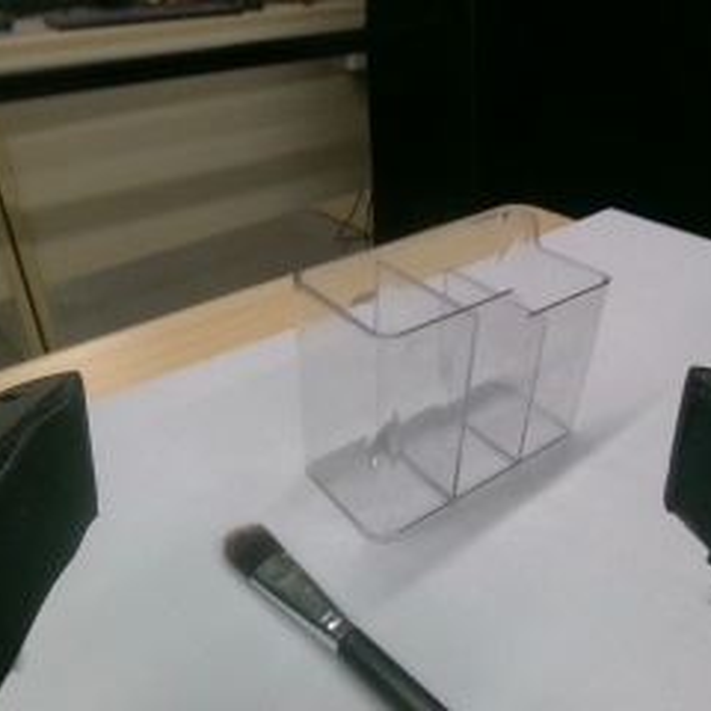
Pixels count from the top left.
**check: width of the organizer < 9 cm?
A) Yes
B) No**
B

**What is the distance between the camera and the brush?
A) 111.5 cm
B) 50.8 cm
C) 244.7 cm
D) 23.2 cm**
D

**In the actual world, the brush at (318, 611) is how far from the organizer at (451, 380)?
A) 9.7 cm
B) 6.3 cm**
A

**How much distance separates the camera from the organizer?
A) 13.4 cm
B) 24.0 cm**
B

